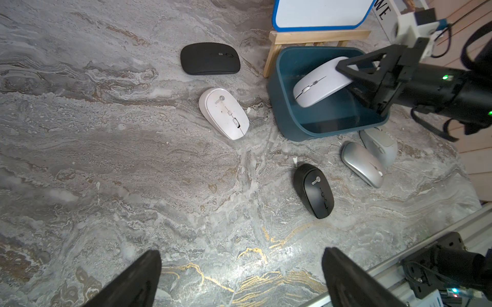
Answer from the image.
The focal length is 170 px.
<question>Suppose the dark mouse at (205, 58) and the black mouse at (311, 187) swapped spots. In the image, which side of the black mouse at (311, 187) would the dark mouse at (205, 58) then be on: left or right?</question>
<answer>right</answer>
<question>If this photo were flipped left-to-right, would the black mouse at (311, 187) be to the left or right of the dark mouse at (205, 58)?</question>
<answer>left</answer>
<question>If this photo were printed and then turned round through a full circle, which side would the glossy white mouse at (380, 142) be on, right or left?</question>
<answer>right</answer>
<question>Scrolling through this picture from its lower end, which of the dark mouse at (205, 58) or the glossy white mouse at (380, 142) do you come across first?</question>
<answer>the glossy white mouse</answer>
